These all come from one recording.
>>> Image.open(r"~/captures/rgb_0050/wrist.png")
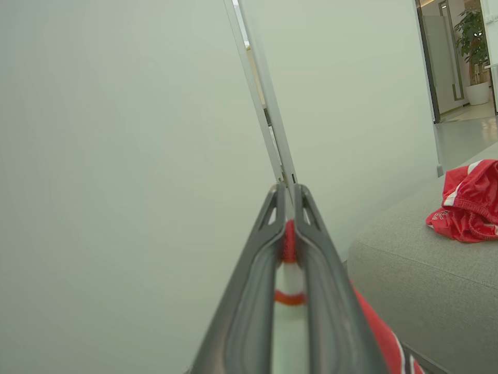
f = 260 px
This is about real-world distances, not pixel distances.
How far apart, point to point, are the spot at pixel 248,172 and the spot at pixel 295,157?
0.185 m
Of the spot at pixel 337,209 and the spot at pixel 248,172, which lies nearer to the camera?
the spot at pixel 248,172
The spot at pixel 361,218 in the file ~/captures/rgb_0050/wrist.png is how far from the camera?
1.020 m
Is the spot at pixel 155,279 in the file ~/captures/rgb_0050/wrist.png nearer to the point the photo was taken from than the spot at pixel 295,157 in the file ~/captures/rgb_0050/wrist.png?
yep
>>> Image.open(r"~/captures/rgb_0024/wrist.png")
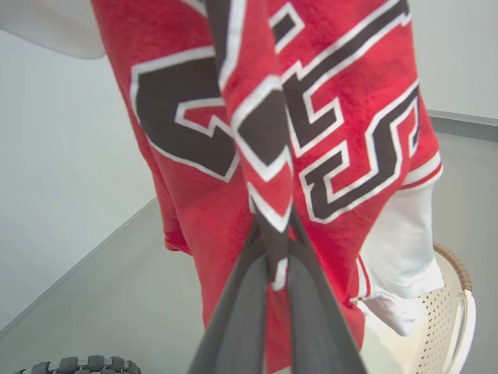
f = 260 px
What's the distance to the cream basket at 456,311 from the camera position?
0.296 m
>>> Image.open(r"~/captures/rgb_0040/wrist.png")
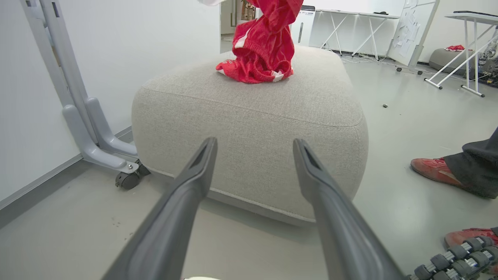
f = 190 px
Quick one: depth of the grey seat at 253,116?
0.364 m
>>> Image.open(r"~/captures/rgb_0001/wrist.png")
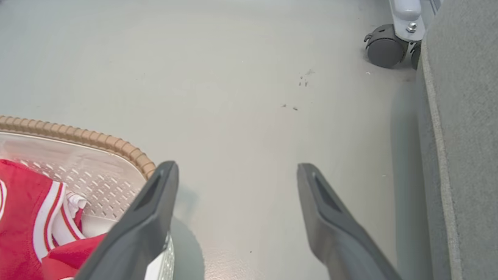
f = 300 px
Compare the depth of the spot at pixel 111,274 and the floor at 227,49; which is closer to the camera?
the spot at pixel 111,274
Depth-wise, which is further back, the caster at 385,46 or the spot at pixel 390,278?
the caster at 385,46
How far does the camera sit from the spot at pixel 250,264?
0.313 m
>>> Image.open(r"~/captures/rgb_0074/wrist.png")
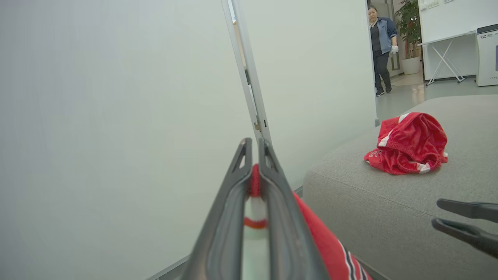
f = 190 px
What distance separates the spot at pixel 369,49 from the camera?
1.220 m
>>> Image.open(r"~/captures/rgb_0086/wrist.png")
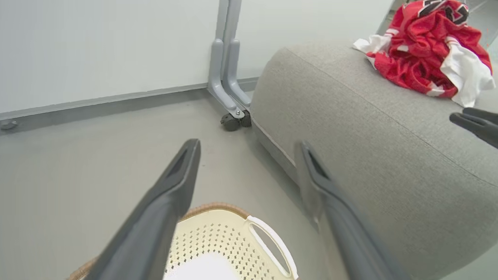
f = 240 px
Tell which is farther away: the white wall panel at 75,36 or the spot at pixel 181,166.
the white wall panel at 75,36
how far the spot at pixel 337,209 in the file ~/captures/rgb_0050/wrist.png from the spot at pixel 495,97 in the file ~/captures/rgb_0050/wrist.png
3.738 m
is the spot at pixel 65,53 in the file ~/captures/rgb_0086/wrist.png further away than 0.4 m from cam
yep
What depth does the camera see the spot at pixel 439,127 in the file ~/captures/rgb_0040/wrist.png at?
1.152 m
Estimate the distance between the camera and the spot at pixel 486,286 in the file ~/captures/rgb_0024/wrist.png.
0.410 m
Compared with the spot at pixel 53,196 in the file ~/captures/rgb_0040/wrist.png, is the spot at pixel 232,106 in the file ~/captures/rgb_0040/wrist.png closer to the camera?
yep
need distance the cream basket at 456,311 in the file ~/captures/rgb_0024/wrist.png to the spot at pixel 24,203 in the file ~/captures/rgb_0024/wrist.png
0.787 m
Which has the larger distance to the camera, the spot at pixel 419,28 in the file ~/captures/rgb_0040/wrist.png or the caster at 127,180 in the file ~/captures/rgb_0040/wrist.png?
the spot at pixel 419,28 in the file ~/captures/rgb_0040/wrist.png
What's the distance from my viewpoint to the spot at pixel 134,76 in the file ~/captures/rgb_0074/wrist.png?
0.620 m
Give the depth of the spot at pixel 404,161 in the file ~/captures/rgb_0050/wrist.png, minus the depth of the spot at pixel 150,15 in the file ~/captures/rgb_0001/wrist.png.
0.589 m
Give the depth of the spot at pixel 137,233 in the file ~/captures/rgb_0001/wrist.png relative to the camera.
0.074 m
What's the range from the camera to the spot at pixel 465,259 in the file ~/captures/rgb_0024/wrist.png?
0.449 m
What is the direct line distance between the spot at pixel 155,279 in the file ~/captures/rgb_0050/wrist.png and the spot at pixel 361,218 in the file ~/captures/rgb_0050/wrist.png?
0.790 m
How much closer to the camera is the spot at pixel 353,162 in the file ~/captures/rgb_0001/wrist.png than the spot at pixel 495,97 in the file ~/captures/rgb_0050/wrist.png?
2.509 m
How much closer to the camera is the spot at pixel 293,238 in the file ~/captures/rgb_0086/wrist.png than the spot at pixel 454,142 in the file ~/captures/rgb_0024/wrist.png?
0.098 m
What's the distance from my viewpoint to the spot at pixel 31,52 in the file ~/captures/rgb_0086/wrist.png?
0.486 m
